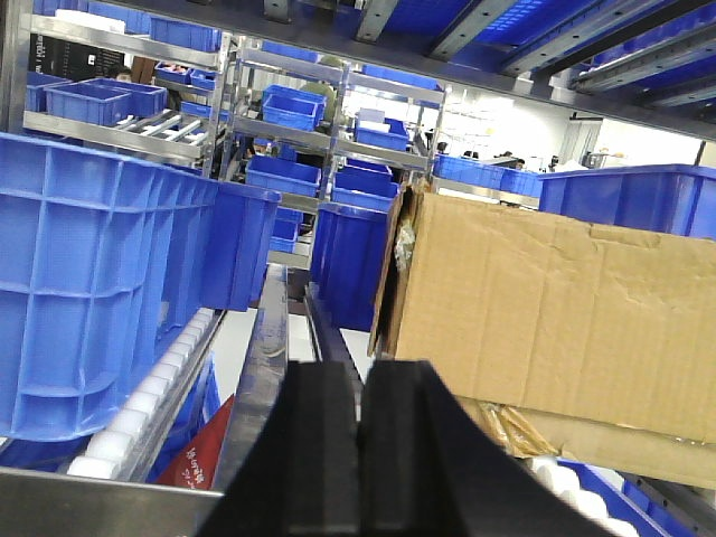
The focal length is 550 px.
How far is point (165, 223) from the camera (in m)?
0.407
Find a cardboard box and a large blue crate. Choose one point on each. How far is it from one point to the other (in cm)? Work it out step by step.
Cardboard box: pixel (559, 324), depth ≈ 43.3 cm
Large blue crate: pixel (102, 291), depth ≈ 31.0 cm
Difference in the image plane ≈ 30.1 cm
Depth difference = 43.3 − 31.0 = 12.3 cm
Total distance = √(difference in the image plane² + depth difference²) = √(30.1² + 12.3²) = 32.5 cm
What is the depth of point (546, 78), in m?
1.082
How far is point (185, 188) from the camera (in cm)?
46.3
